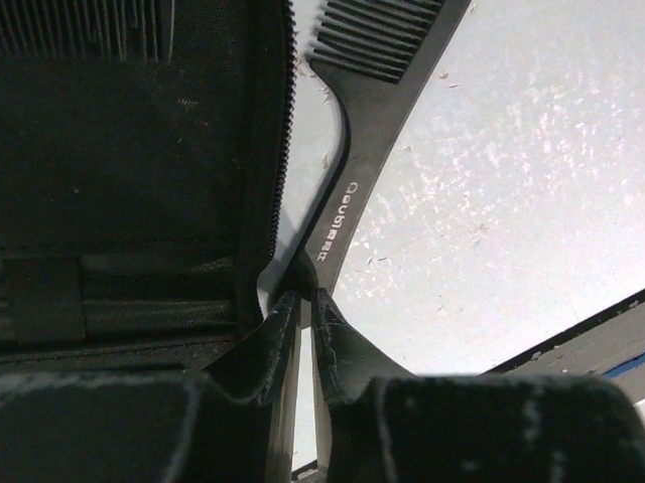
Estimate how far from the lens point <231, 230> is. 12.2 centimetres from the camera.
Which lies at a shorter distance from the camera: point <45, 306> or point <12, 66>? Point <12, 66>, by the look of it.
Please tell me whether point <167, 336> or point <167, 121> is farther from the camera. Point <167, 336> is the farther one.
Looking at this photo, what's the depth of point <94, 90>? That's 9.1 centimetres.
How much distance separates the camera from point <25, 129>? Close to 9.2 centimetres.
